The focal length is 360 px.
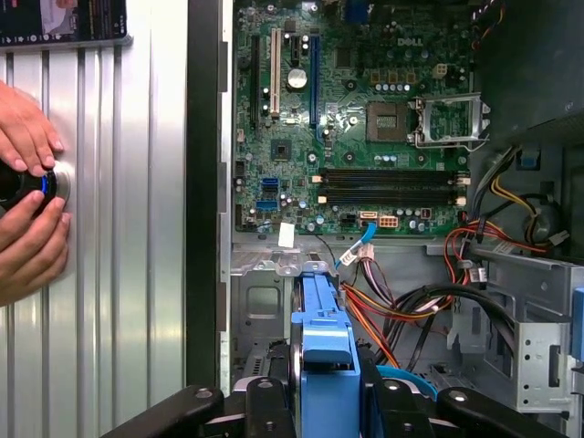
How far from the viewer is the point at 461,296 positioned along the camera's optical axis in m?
0.319

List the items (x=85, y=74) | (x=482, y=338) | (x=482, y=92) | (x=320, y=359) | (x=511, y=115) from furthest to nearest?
(x=85, y=74) > (x=482, y=92) > (x=482, y=338) > (x=511, y=115) > (x=320, y=359)

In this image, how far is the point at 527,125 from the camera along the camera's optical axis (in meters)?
0.294

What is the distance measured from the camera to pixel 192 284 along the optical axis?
225 millimetres

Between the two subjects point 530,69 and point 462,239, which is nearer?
point 530,69

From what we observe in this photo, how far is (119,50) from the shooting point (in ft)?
1.294

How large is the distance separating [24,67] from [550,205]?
1.950 ft

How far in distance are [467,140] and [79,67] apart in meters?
0.421

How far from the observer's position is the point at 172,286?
1.318 ft

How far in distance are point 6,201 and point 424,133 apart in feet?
1.389

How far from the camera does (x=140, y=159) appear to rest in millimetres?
398

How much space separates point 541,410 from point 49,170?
1.580ft

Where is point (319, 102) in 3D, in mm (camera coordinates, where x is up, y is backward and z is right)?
(126, -377, 29)

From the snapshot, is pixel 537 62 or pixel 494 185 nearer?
pixel 537 62

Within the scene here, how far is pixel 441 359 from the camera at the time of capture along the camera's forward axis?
396mm

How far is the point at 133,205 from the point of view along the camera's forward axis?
15.74 inches

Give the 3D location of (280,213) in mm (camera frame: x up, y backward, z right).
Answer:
(11, -379, -12)

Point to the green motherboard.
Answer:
[365,91]
